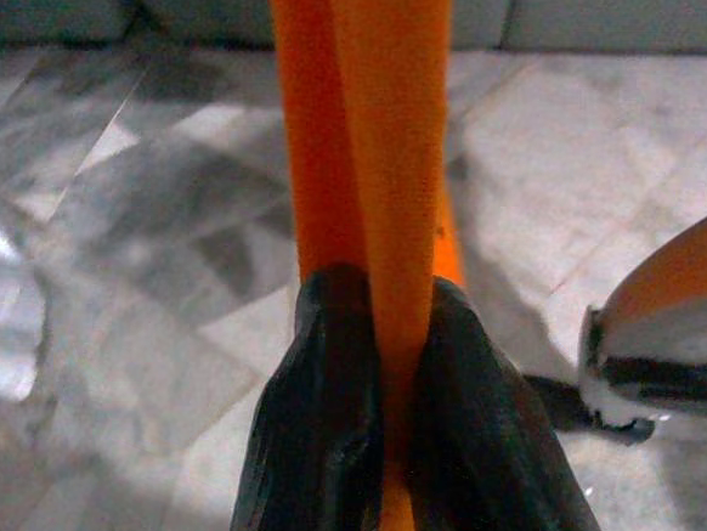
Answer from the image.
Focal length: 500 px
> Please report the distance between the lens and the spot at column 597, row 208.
around 80.4 centimetres
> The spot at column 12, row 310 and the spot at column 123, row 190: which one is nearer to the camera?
the spot at column 12, row 310
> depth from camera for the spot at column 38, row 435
around 75.5 centimetres
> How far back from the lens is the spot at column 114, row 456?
around 72.5 centimetres
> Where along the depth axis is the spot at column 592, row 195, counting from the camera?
around 81.4 centimetres
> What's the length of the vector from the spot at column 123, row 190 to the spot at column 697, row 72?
around 108.1 centimetres
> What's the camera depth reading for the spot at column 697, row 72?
around 88.7 centimetres
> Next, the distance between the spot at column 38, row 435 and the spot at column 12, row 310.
around 19.9 centimetres
